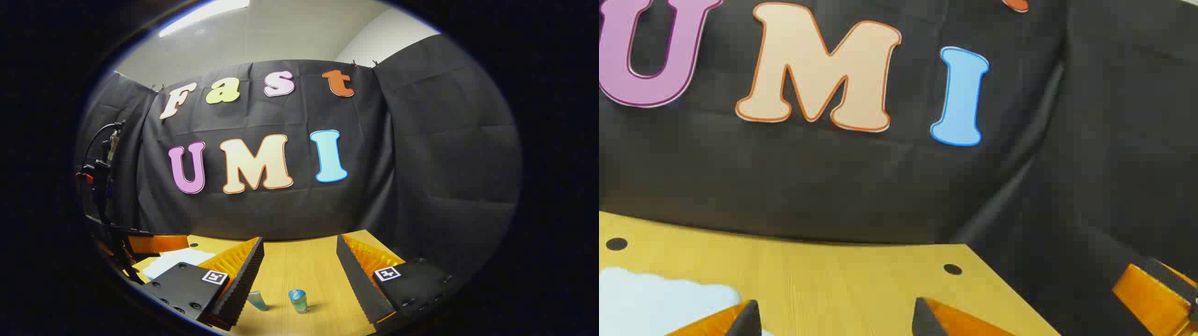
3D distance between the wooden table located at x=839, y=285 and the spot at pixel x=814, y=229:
0.189 m
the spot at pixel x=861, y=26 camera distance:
0.551 m
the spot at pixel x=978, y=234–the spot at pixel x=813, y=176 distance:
0.555 m
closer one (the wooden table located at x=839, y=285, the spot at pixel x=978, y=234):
The wooden table located at x=839, y=285
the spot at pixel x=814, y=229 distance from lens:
0.681 m
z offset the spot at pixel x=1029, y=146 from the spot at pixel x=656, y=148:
0.383 m
